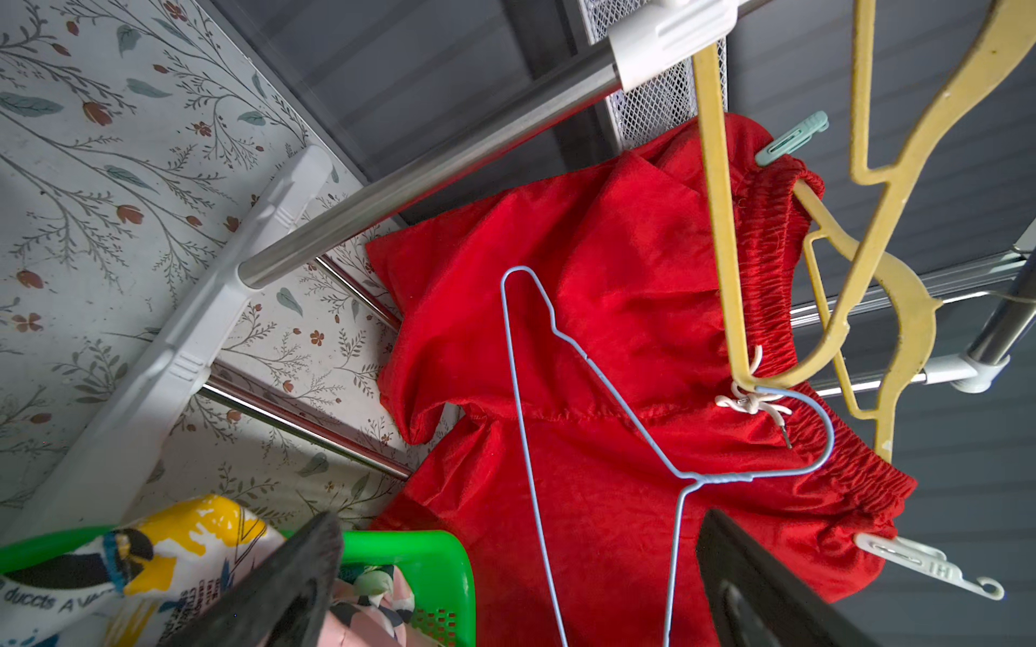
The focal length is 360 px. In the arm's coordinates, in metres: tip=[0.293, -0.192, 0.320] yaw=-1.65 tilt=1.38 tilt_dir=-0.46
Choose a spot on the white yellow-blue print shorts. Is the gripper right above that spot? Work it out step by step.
White yellow-blue print shorts: at (184, 538)
Going straight down, the gripper lands at: (170, 569)
Offset right in the picture ~ 0.001 m
Offset up in the picture ~ 0.011 m
Picture right, in the arm's axes = (cos(yaw), sin(yaw)) = (cos(-1.65), sin(-1.65)) = (-0.079, -0.997)
Picture up, in the arm's axes = (-sin(yaw), cos(yaw)) = (0.997, -0.079)
Move = offset right * picture right + offset up * picture up = 0.001 * (-0.079, -0.997) + 0.011 * (0.997, -0.079) = (0.011, -0.002) m
Goal = tip + move = (0.293, -0.192) + (0.011, -0.002) = (0.304, -0.194) m
Distance to move = sqrt(0.011**2 + (-0.002)**2) = 0.011 m
Lined up (within 0.02 m)? 0.011 < 0.02, so yes
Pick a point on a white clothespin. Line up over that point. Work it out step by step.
White clothespin: at (925, 565)
Going straight down, the gripper lands at: (170, 569)
Offset right in the picture ~ 0.330 m
Offset up in the picture ~ 0.016 m
Picture right, in the arm's axes = (cos(yaw), sin(yaw)) = (cos(-1.65), sin(-1.65)) = (-0.079, -0.997)
Picture up, in the arm's axes = (-sin(yaw), cos(yaw)) = (0.997, -0.079)
Move = offset right * picture right + offset up * picture up = 0.330 * (-0.079, -0.997) + 0.016 * (0.997, -0.079) = (-0.010, -0.330) m
Goal = tip + move = (0.293, -0.192) + (-0.010, -0.330) = (0.283, -0.522) m
Distance to move = sqrt((-0.010)**2 + (-0.330)**2) = 0.330 m
Lined up before moving (within 0.02 m)? 0.330 >= 0.02, so no
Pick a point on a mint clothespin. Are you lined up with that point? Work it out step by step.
Mint clothespin: at (794, 139)
Going straight down, the gripper lands at: (170, 569)
Offset right in the picture ~ 0.148 m
Offset up in the picture ~ 0.291 m
Picture right, in the arm's axes = (cos(yaw), sin(yaw)) = (cos(-1.65), sin(-1.65)) = (-0.079, -0.997)
Picture up, in the arm's axes = (-sin(yaw), cos(yaw)) = (0.997, -0.079)
Move = offset right * picture right + offset up * picture up = 0.148 * (-0.079, -0.997) + 0.291 * (0.997, -0.079) = (0.278, -0.171) m
Goal = tip + move = (0.293, -0.192) + (0.278, -0.171) = (0.571, -0.363) m
Distance to move = sqrt(0.278**2 + (-0.171)**2) = 0.326 m
Lined up (within 0.02 m)? 0.326 >= 0.02, so no
